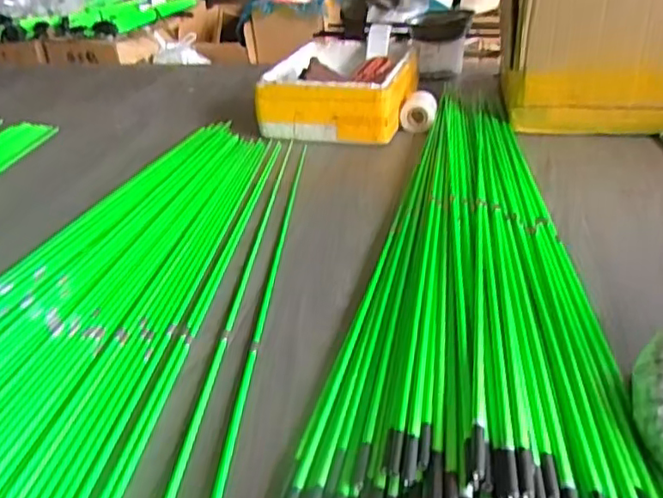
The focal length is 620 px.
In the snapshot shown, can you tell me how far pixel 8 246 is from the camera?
2.810 feet

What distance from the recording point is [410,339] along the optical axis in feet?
1.829

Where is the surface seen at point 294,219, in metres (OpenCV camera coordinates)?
(-0.049, -0.039, 0.821)

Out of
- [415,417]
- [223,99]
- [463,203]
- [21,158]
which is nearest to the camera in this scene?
[415,417]

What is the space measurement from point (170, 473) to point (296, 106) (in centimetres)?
67.4

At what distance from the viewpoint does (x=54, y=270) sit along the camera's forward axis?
727 mm

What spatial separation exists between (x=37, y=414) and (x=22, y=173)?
1.970ft

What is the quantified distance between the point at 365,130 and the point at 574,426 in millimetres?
636

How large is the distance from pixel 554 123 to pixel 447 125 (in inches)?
6.61

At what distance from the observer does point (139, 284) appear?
0.699 meters

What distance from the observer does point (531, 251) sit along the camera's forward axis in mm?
680

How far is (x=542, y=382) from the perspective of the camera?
19.45 inches

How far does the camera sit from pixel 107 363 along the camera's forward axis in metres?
0.589

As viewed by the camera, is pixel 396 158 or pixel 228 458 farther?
pixel 396 158

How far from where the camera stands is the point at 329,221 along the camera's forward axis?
80.7cm

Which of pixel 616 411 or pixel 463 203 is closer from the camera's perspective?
pixel 616 411

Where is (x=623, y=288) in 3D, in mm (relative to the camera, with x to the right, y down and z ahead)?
(306, 41, 653)

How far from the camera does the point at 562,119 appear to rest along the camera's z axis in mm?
982

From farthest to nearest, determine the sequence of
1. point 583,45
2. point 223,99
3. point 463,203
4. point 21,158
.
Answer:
point 223,99, point 21,158, point 583,45, point 463,203

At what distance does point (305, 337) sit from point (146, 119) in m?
0.767

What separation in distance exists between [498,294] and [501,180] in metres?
0.268

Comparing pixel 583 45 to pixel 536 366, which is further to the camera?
pixel 583 45

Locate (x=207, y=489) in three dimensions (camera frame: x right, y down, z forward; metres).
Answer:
(-0.093, 0.180, 0.465)
